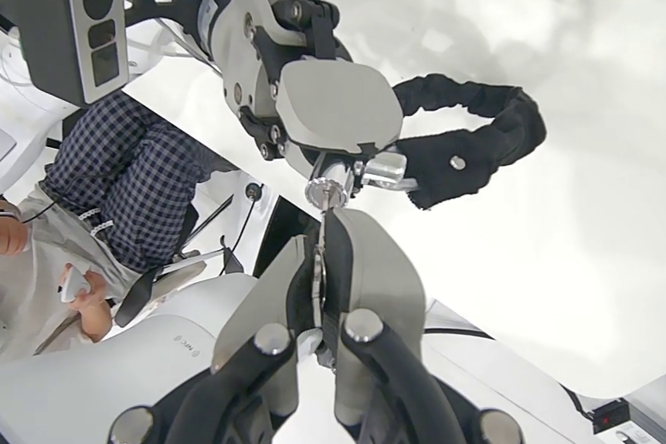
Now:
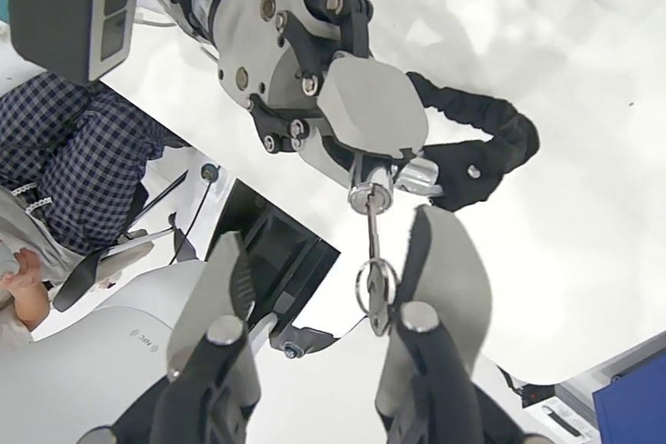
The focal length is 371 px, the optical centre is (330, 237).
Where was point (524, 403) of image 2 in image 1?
[596, 429]
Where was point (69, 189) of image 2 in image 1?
[127, 212]
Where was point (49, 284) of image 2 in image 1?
[111, 301]
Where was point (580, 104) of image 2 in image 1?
[612, 88]
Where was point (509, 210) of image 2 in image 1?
[546, 206]
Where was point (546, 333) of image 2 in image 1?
[600, 340]
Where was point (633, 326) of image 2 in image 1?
out of view
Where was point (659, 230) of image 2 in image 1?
out of view
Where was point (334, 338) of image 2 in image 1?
hidden
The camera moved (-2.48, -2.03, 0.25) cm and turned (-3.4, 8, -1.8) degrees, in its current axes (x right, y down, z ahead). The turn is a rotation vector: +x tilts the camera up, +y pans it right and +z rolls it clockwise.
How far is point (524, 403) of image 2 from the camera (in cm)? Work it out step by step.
Same point in image 1: (596, 429)
Lens distortion: too large to triangulate
Estimated depth ≈ 127.5 cm
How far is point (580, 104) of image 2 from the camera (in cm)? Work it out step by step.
Same point in image 1: (612, 88)
Lens distortion: too large to triangulate
Estimated depth ≈ 33.9 cm
